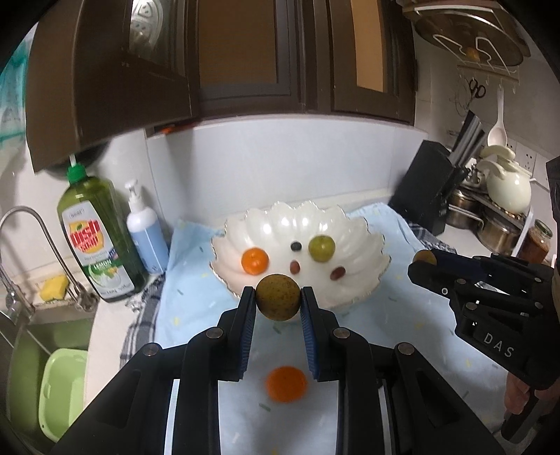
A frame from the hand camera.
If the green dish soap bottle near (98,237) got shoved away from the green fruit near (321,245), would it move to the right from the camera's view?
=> no
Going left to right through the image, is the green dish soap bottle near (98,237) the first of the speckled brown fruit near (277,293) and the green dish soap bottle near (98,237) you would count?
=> yes
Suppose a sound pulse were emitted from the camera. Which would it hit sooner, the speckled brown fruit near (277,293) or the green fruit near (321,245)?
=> the speckled brown fruit
